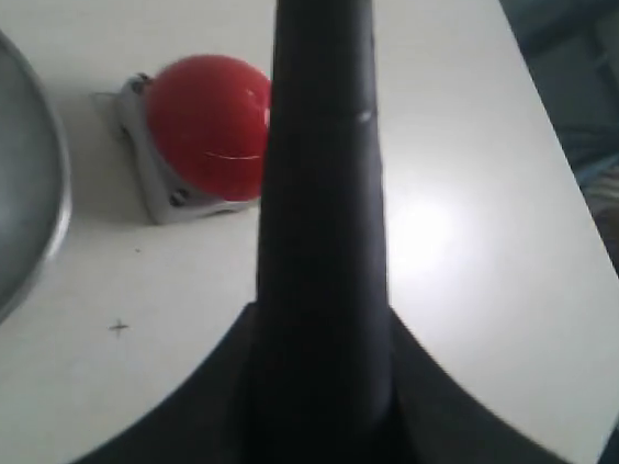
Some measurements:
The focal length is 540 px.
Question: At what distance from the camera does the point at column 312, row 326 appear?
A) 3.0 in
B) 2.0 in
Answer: A) 3.0 in

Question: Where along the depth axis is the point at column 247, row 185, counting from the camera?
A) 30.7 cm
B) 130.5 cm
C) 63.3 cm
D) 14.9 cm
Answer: A) 30.7 cm

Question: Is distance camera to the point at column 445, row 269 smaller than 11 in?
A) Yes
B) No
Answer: B) No

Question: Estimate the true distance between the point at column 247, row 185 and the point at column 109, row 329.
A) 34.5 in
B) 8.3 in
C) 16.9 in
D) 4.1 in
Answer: D) 4.1 in

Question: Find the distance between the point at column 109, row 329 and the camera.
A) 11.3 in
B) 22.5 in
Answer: A) 11.3 in

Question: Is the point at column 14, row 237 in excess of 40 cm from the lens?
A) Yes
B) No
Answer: B) No

